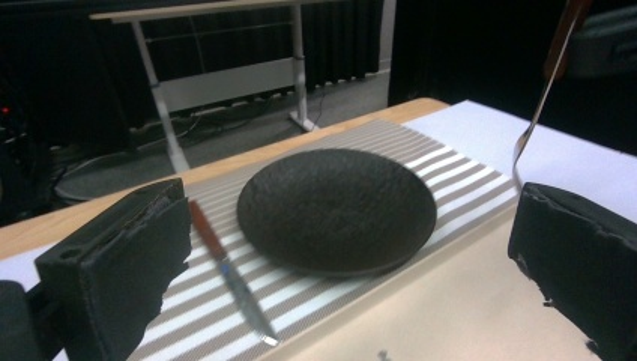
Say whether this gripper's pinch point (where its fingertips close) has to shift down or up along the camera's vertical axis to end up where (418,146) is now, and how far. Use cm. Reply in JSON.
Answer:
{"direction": "up", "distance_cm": 5.8}

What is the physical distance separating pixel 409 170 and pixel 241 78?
1.51m

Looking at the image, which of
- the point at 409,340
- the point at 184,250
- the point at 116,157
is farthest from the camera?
the point at 116,157

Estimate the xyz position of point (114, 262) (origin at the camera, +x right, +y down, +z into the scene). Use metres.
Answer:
(-0.039, 0.015, 0.061)

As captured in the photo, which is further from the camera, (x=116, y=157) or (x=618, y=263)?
(x=116, y=157)

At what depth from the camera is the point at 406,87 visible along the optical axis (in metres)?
1.55

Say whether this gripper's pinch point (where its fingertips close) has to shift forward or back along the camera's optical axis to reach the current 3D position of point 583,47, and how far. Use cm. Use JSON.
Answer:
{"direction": "forward", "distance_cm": 6.3}

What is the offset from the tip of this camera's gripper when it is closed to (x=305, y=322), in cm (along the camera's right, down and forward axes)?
(-2.0, 10.4, 14.4)

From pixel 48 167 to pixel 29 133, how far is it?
18.4 cm

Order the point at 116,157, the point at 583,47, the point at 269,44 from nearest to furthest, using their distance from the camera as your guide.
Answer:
the point at 583,47
the point at 116,157
the point at 269,44

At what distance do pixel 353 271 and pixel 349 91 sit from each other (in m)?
2.32

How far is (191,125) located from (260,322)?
1908mm

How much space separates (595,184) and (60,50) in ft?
5.66

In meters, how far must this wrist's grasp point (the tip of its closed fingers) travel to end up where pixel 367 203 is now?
0.25

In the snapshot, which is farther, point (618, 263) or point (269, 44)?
point (269, 44)

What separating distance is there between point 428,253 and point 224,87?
1604 mm

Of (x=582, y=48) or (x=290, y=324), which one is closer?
(x=582, y=48)

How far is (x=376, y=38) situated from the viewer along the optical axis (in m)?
2.53

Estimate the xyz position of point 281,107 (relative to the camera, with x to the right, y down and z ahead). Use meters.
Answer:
(-0.253, -0.503, 2.237)

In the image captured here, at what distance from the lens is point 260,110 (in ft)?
7.18

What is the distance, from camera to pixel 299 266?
0.28 m

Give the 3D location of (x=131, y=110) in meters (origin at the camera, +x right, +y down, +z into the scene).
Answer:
(-1.052, -0.396, 1.823)

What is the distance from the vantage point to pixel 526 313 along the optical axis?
255 millimetres

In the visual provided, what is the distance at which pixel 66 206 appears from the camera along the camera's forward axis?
4.632 ft

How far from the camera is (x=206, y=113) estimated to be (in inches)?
84.05

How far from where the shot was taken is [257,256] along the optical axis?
1.033ft

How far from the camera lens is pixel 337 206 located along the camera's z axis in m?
0.36
